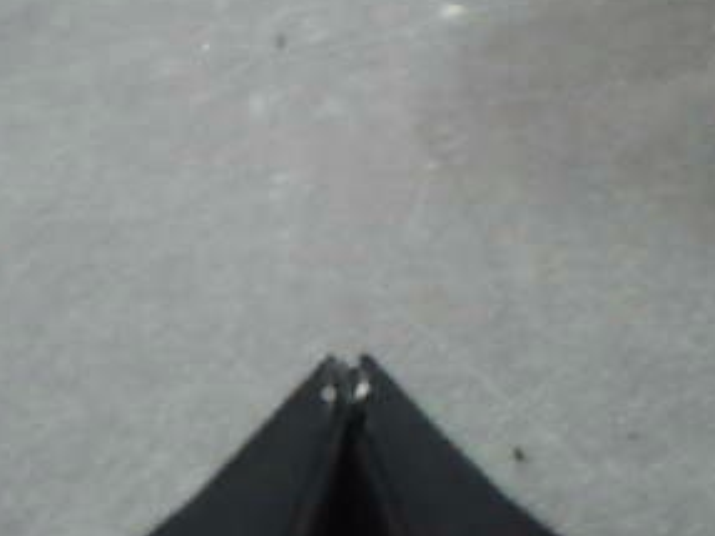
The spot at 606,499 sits 10.6 in from the camera.
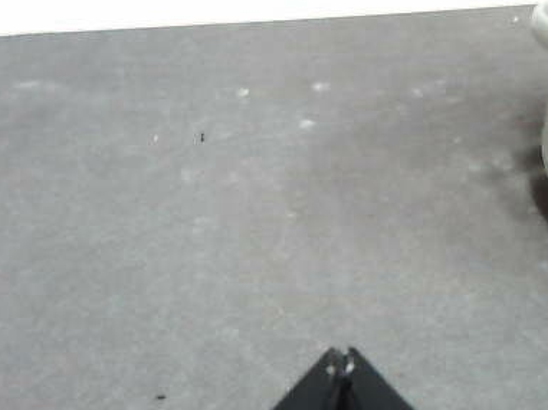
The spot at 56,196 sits 16.7 in from the camera.
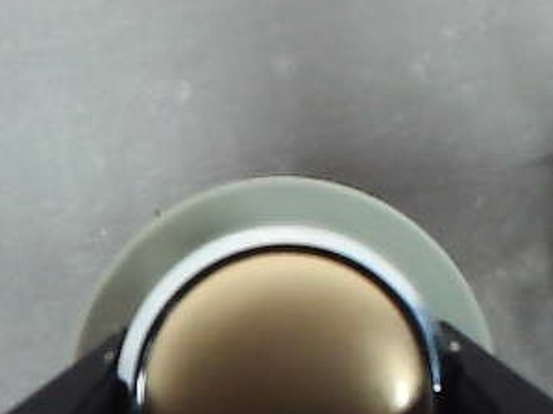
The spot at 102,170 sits 20.6 in from the camera.
